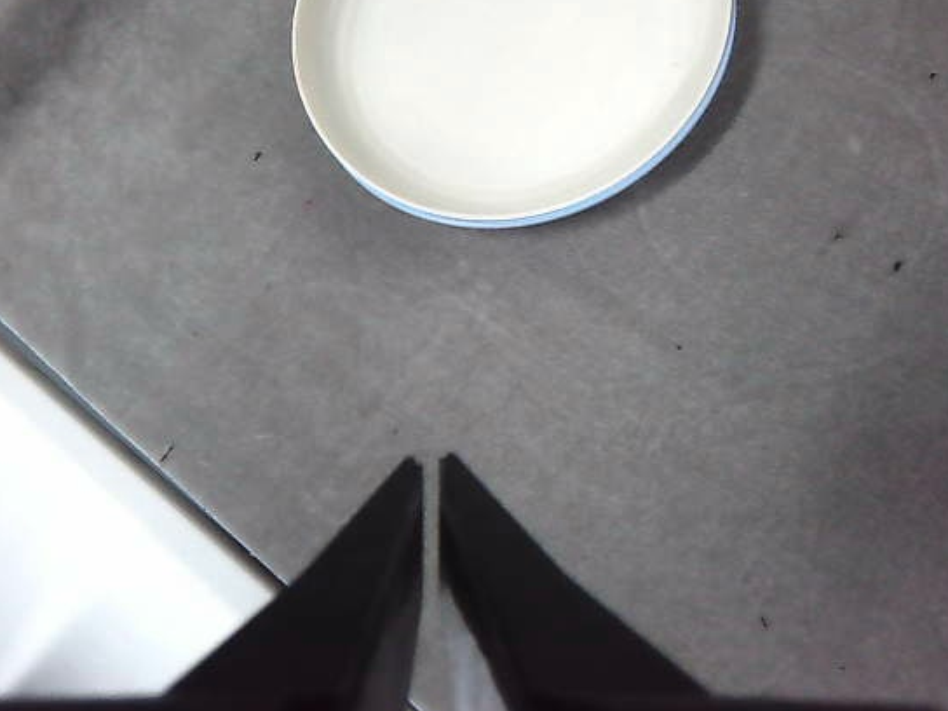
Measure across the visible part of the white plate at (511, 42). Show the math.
Real span ≈ 20.3 cm
Edges: (293, 52), (727, 52)
Span in pixels = 727 - 293 = 434 px
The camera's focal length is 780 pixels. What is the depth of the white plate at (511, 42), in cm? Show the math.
Distance from the camera = focal length × real span / span in pixels = 780 × 20.3 / 434 = 36.5 cm
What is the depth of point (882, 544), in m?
0.29
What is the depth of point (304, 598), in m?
0.08
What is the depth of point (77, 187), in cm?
44.2
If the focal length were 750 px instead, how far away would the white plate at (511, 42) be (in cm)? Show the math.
Distance from the camera = focal length × real span / span in pixels = 750 × 20.3 / 434 = 35.1 cm
